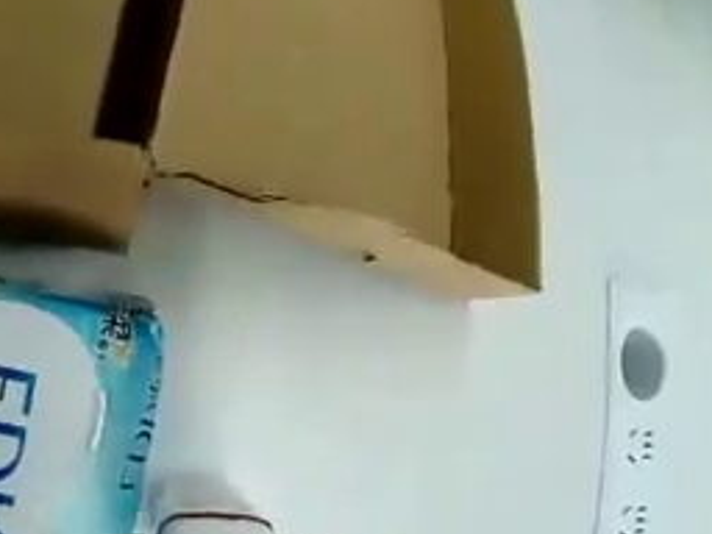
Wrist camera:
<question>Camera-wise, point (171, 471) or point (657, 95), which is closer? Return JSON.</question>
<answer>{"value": "point (171, 471)"}</answer>
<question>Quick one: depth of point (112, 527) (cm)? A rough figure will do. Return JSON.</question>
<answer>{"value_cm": 14}</answer>
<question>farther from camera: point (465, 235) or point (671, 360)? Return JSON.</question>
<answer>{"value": "point (671, 360)"}</answer>
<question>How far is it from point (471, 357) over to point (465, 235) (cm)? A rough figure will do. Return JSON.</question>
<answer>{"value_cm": 5}</answer>
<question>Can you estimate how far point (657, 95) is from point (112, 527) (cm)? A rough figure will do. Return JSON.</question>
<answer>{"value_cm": 42}</answer>
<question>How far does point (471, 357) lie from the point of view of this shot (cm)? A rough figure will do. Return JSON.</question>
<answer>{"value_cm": 26}</answer>
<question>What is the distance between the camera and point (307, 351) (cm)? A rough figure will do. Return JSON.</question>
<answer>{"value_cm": 23}</answer>
